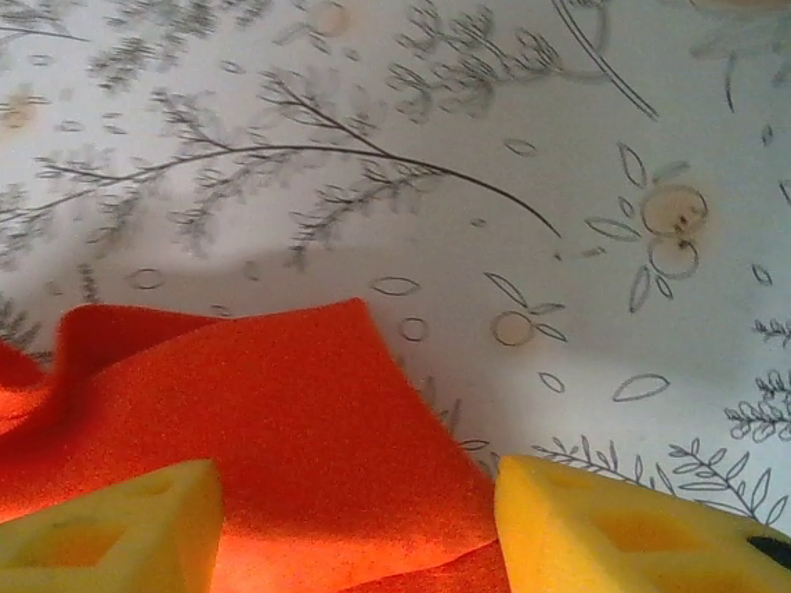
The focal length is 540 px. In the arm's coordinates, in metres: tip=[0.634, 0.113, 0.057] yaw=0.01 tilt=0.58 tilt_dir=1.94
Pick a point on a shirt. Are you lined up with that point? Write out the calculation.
Shirt: pixel (280, 418)
Going straight down, the gripper lands at: (365, 476)
Offset right in the image ≈ -0.017 m
Offset up in the image ≈ 0.010 m
Image right, in the arm's axes = (cos(yaw), sin(yaw)) = (cos(0.01), sin(0.01)) = (1.000, 0.010)
Image up, in the arm's axes = (-sin(yaw), cos(yaw)) = (-0.010, 1.000)
Move = offset right * image right + offset up * image up = -0.017 * (1.000, 0.010) + 0.010 * (-0.010, 1.000) = (-0.017, 0.010) m
New position = tip + move = (0.634, 0.113) + (-0.017, 0.010) = (0.617, 0.123) m
Distance to move = sqrt((-0.017)^2 + 0.010^2) = 0.01972 m
Lined up (within 0.02 m)? 0.01972 < 0.02, so yes
